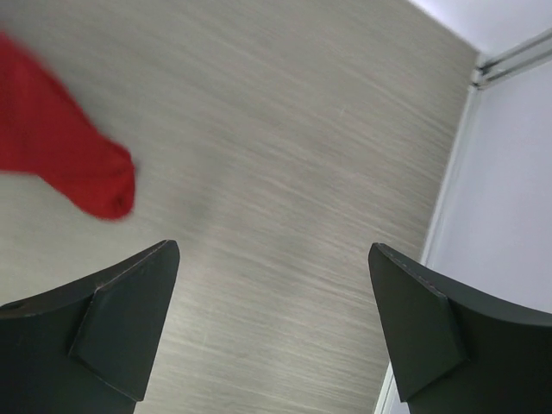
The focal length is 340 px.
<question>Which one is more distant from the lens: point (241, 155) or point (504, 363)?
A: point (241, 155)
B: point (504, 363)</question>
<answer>A: point (241, 155)</answer>
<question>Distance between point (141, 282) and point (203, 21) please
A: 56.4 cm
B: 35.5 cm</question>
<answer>B: 35.5 cm</answer>
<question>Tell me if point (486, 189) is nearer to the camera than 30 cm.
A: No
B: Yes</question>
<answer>A: No</answer>
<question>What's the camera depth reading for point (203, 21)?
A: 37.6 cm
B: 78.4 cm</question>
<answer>A: 37.6 cm</answer>
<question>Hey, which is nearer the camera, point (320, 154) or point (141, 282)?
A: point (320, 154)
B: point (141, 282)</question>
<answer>B: point (141, 282)</answer>
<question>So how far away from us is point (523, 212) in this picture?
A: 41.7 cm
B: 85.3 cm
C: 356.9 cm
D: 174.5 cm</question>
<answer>A: 41.7 cm</answer>
